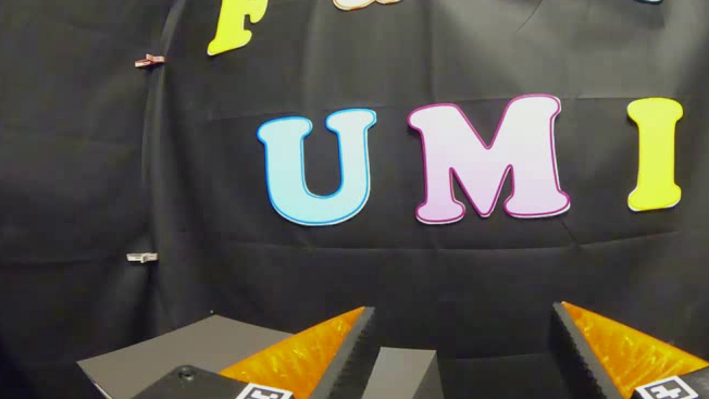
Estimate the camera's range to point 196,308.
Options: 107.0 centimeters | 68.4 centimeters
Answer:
107.0 centimeters
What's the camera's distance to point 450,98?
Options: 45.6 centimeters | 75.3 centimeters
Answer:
75.3 centimeters
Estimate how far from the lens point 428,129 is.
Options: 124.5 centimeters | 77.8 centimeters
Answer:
77.8 centimeters
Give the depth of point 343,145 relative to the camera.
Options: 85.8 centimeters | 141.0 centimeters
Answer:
85.8 centimeters
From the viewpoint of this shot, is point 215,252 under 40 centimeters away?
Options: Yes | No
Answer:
No
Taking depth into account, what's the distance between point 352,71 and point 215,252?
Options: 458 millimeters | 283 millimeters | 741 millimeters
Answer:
741 millimeters
